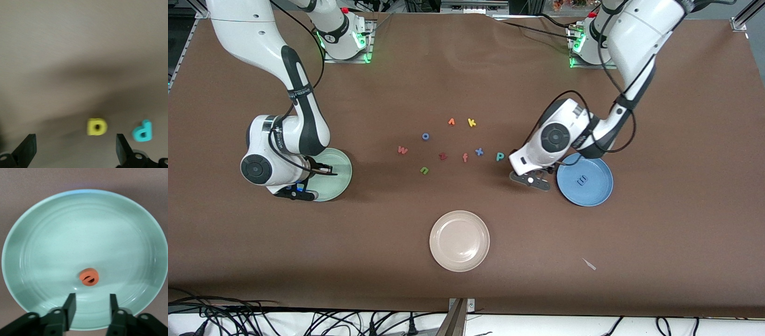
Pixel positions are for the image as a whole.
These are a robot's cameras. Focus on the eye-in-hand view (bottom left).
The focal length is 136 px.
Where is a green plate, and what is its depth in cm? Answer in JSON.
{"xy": [60, 234], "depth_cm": 16.1}
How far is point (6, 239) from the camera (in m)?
0.133
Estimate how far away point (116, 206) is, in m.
0.144
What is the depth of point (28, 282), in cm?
17.5
